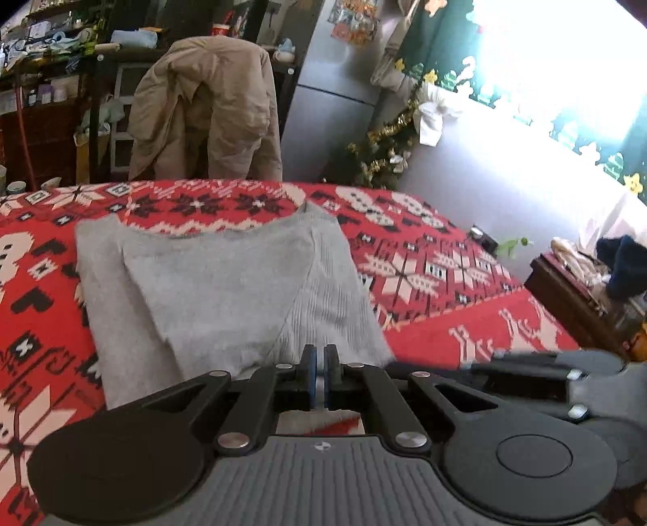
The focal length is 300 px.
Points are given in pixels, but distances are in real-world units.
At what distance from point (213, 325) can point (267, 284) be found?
0.213 ft

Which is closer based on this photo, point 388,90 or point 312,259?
point 312,259

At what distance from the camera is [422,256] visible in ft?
1.285

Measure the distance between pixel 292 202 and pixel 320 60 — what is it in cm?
126.6

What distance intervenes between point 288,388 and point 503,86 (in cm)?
124.6

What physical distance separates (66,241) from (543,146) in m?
1.301

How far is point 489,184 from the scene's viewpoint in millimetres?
1089

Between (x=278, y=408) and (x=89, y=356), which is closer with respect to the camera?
(x=278, y=408)

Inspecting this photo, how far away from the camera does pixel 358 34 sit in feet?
3.772

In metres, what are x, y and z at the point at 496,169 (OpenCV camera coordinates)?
(0.716, -0.467, 1.035)

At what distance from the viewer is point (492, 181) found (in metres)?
1.068

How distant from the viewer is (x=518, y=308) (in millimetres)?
367

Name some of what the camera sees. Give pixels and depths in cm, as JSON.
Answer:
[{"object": "beige jacket", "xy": [210, 109], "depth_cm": 84.1}, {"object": "grey sweater", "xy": [227, 283], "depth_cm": 21.9}, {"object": "red patterned bedspread", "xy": [444, 259], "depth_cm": 40.7}, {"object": "grey fridge", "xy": [335, 81], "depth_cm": 132.1}]

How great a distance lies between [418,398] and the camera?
8.3 cm

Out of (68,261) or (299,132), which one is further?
(299,132)

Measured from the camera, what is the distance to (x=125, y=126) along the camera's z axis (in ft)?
4.049

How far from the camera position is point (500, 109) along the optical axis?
2.746ft

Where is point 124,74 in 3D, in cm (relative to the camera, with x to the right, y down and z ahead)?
(-107.9, -112.3, 106.0)
